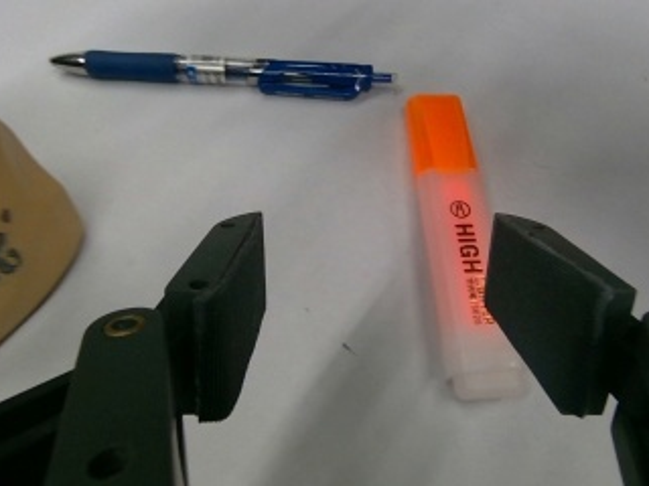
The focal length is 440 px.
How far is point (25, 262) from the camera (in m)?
0.125
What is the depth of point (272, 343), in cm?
14.3
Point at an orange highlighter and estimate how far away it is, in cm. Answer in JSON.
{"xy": [481, 361], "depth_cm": 13.6}
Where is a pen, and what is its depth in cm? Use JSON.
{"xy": [289, 77], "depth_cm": 18.8}
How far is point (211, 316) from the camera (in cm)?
6.8
